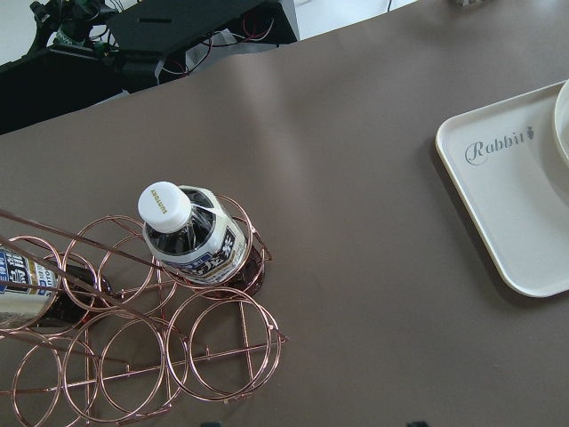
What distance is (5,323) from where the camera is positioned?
0.337m

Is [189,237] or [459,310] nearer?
[189,237]

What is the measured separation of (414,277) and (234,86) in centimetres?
33.7

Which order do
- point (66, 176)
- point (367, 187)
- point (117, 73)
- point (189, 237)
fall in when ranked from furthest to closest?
point (117, 73) > point (66, 176) > point (367, 187) > point (189, 237)

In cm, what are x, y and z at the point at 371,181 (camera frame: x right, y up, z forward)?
(10.2, 4.1, 49.0)

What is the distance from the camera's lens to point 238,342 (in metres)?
0.443

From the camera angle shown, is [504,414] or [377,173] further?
[377,173]

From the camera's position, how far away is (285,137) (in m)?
0.523

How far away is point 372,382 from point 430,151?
0.270 meters

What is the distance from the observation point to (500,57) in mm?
527

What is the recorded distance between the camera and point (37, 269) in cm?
35.3

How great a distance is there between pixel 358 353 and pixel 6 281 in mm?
319

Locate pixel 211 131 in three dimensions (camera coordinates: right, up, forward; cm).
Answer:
(-9.6, 11.0, 53.9)

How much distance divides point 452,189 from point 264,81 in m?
0.278

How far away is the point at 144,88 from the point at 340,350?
0.439 metres

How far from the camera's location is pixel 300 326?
1.447ft

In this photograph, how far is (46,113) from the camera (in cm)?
63.5

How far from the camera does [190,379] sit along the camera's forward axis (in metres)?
0.435

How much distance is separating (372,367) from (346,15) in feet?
1.864

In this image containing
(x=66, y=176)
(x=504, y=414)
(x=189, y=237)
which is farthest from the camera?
(x=66, y=176)

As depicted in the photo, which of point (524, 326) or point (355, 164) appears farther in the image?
point (355, 164)

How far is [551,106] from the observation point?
49.4 cm

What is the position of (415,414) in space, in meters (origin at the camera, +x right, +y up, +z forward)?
(0.127, -0.192, 0.400)
